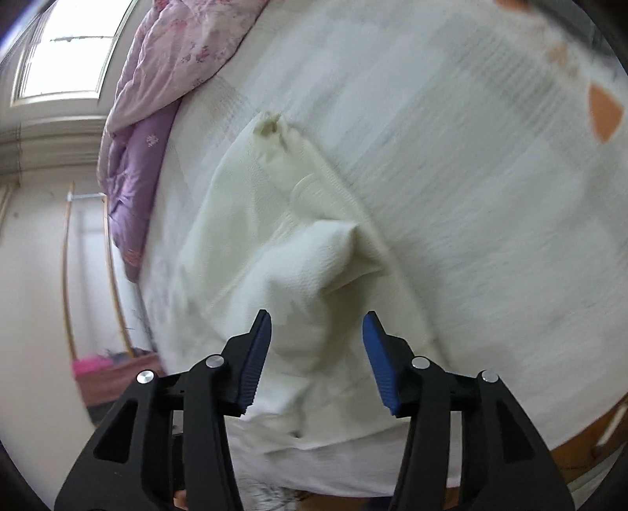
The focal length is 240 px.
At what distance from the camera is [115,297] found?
52.28 inches

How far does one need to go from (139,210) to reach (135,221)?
5.9 centimetres

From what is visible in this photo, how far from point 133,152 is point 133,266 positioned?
0.53 m

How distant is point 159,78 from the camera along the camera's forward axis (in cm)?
34.3

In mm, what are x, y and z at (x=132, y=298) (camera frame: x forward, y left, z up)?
(1675, 1587, -370)

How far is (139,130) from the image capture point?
48.3 centimetres

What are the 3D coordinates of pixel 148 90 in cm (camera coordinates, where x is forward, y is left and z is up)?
(36.7, 39.0, 39.4)

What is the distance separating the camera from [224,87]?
0.34 meters

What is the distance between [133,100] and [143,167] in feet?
0.69

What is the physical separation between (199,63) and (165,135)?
0.27 meters

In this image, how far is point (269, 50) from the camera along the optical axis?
0.26 meters

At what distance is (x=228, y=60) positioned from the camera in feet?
1.07

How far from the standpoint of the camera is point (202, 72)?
336 millimetres

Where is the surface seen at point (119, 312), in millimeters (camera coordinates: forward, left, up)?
(1286, 1386, -402)

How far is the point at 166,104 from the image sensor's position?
1.341ft

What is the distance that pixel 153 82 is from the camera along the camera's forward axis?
353 mm
